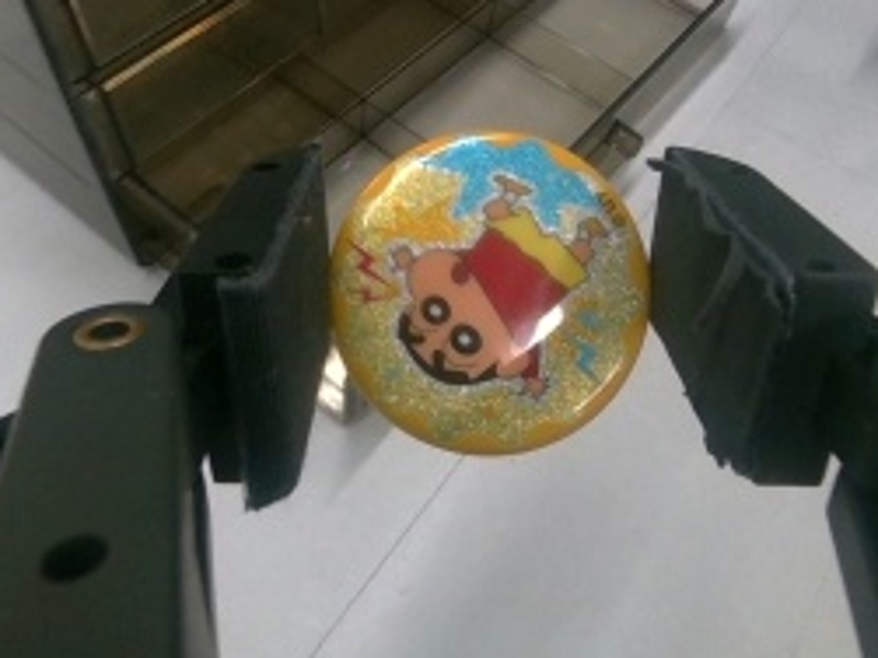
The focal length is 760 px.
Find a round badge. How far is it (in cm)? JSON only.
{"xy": [487, 253], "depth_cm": 9.3}
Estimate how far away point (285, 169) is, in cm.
10.3
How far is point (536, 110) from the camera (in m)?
0.274
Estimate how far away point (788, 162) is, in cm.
27.4
